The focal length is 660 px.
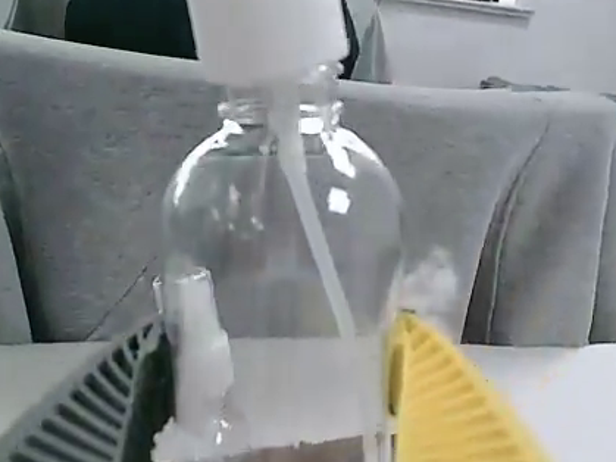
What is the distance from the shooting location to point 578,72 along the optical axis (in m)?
2.222

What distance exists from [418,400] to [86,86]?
363mm

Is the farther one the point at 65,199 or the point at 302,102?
the point at 65,199

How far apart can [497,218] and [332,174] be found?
0.437 m

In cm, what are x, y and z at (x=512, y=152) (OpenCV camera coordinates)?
(14.2, -5.5, 47.4)

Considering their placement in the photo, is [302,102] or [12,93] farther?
[12,93]

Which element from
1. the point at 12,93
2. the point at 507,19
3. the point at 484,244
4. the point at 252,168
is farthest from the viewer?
the point at 507,19

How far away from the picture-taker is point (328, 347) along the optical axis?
107mm

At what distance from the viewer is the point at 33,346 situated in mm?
478

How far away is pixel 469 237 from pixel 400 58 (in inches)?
71.09

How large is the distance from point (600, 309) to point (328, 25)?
20.80 inches

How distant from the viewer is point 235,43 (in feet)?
0.296

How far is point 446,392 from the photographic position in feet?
0.327

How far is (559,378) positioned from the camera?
52.9cm

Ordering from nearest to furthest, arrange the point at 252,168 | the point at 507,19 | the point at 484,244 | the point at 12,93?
1. the point at 252,168
2. the point at 12,93
3. the point at 484,244
4. the point at 507,19

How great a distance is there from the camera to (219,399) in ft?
0.367

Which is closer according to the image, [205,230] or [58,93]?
[205,230]

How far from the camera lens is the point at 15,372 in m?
0.443

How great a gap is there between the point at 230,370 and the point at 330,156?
0.040 m

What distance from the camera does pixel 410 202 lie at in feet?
1.574

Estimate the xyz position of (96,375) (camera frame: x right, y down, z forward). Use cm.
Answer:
(-3.3, 2.2, 10.1)

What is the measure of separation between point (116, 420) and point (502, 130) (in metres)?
0.416

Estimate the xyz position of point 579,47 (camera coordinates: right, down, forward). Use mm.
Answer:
(872, -591, 2192)
